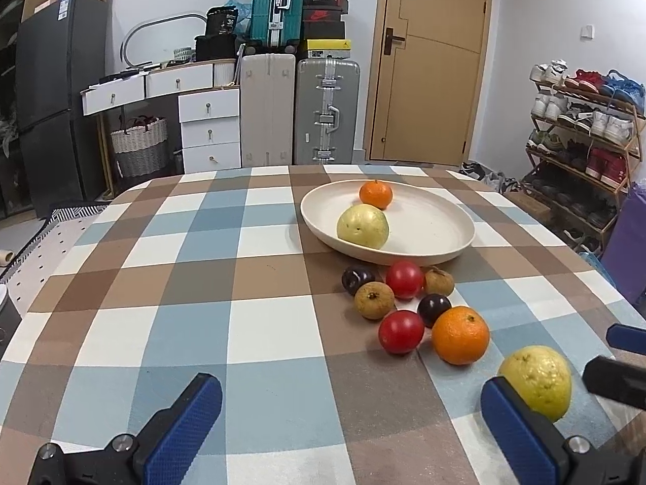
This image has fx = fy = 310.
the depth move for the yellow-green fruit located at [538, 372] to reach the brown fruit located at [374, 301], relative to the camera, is farther
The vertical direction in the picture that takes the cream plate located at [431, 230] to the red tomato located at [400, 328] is down.
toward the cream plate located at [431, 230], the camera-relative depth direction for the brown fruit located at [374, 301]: farther
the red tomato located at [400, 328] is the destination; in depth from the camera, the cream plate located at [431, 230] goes closer
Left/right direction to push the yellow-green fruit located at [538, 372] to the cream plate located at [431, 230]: left.
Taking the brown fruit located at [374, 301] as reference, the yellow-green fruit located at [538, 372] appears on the right side in the photo.
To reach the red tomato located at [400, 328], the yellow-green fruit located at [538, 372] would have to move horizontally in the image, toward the left.
